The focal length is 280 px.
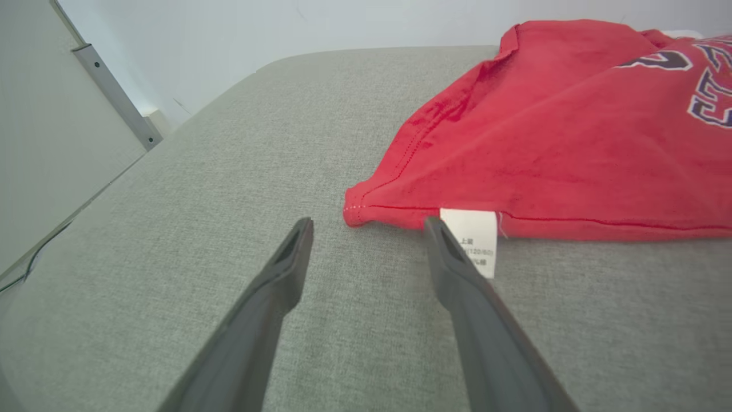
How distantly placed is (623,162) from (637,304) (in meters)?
0.078

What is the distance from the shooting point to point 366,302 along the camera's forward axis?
147 millimetres

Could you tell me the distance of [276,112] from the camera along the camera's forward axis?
282 mm

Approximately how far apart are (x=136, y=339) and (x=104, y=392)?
0.103ft

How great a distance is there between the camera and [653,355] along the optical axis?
4.46 inches

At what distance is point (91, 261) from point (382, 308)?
8.59 inches

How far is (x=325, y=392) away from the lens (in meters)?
0.129

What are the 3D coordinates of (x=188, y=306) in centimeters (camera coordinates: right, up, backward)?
(-10.6, -5.2, -16.2)

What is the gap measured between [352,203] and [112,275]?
0.175 meters

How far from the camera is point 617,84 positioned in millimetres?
178

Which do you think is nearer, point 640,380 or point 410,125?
point 640,380

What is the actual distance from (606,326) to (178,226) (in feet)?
0.858

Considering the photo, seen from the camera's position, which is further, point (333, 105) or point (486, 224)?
point (333, 105)

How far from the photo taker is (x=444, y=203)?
148 millimetres

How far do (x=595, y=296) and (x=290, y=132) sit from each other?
0.241m

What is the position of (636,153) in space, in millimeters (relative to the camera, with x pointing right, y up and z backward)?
(152, 37, -150)

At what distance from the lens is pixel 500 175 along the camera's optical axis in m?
0.153

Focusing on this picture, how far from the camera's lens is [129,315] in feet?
0.544

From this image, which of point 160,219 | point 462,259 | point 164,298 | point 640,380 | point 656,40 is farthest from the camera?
point 656,40

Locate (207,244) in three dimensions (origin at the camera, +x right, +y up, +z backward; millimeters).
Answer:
(-106, -18, -184)

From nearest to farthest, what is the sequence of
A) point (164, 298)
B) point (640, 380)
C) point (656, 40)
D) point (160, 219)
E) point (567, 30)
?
point (640, 380), point (164, 298), point (160, 219), point (656, 40), point (567, 30)

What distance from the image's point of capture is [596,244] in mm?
143

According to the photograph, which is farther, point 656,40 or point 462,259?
point 656,40
